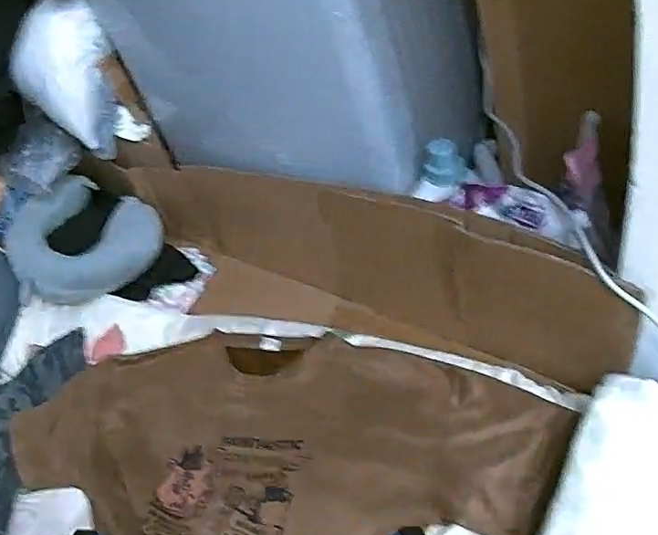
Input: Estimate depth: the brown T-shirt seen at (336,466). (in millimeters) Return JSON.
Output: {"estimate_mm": 668}
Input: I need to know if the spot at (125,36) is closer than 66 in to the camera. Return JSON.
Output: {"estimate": true}
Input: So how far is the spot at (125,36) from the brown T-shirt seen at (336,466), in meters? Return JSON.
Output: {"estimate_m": 0.707}
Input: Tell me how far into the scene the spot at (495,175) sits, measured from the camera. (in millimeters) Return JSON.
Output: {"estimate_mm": 804}
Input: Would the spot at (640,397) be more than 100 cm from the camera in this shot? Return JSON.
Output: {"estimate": false}
